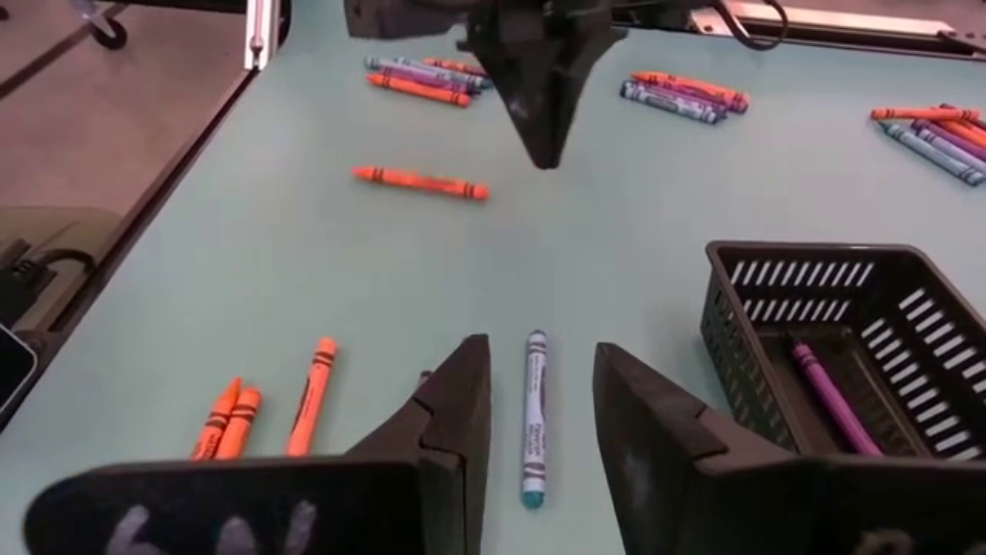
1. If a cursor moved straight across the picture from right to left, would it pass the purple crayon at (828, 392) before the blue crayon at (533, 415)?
yes
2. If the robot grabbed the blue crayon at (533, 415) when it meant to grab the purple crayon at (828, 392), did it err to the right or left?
left
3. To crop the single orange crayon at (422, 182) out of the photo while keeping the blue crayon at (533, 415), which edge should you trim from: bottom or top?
top
